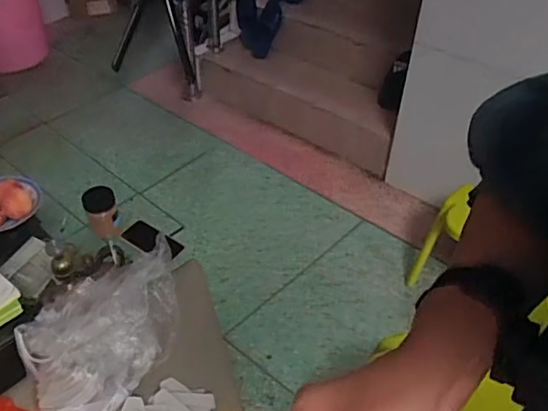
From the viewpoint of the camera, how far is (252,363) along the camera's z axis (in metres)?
1.596

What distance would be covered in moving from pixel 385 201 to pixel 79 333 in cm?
157.7

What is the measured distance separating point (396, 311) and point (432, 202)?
80.2cm

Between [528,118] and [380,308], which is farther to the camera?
[380,308]

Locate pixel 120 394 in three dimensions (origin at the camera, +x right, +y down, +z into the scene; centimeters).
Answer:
(-29.5, 36.3, 100.1)

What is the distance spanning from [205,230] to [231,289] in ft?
1.106

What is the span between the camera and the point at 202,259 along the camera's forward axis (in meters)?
2.002

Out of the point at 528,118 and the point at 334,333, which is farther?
the point at 334,333

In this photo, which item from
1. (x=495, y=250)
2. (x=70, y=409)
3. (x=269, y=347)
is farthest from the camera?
(x=269, y=347)

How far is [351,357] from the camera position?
165.3 centimetres

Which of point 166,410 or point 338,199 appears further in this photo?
point 338,199

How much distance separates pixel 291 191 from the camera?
2.407 metres

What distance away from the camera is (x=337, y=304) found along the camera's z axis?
182.1 centimetres

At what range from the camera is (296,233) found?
215.4 centimetres

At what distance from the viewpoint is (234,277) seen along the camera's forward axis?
1911mm

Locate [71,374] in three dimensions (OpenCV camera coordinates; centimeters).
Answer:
(-36.3, 30.3, 92.7)

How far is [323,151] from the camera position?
2.761 m

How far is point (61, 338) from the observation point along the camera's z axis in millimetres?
932

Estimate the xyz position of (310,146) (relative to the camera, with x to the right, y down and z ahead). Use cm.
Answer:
(17.8, -29.7, 281.1)

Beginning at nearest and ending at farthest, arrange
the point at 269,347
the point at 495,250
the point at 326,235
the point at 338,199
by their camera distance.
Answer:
the point at 495,250 < the point at 269,347 < the point at 326,235 < the point at 338,199

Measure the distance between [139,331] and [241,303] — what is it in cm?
87.7

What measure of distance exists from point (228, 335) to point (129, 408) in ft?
2.367

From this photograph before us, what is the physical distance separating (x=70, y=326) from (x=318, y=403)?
774 mm
